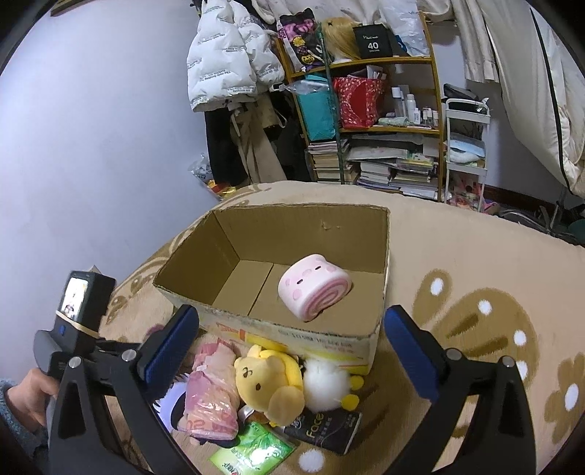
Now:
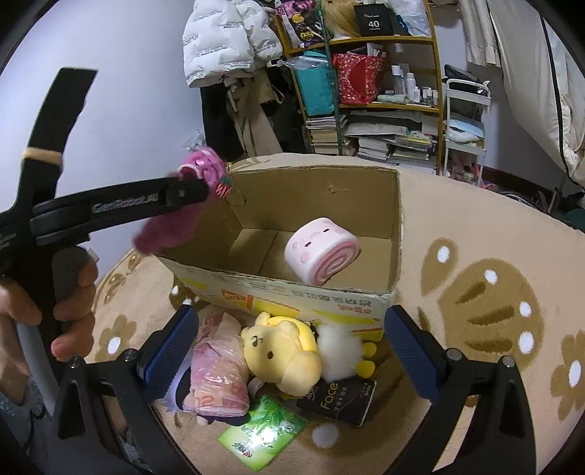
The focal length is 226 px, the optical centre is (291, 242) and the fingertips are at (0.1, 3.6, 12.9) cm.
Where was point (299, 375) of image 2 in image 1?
[284, 406]
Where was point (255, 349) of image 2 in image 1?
[245, 379]
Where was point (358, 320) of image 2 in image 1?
[343, 357]
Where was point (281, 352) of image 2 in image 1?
[268, 385]
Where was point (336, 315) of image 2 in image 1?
[322, 352]
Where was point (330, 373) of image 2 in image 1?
[315, 405]
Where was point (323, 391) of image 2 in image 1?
[309, 421]
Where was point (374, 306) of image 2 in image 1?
[355, 347]
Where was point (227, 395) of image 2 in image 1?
[217, 420]
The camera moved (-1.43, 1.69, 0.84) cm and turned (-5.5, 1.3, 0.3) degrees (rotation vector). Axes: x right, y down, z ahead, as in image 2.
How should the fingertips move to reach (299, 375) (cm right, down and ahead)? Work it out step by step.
In image 1: (284, 406)
Lens distortion: too large to triangulate
Depth ≈ 14.4 cm
Right of the camera ≈ 0.6 cm
Down from the camera ≈ 9.7 cm
Offset = (right, down, depth) - fingertips = (0.6, 9.7, 14.4) - (0.1, 3.6, 12.9) = (0.5, 6.1, 1.5) cm
Is that point where the fingertips would close? no
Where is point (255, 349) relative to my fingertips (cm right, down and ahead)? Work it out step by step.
In image 1: (245, 379)
Lens distortion: too large to triangulate
Depth ≈ 18.0 cm
Right of the camera ≈ -3.2 cm
Down from the camera ≈ 9.3 cm
Offset = (right, down, depth) - fingertips = (-3.2, 9.3, 18.0) - (0.1, 3.6, 12.9) = (-3.3, 5.7, 5.1) cm
Is that point where the fingertips would close? no
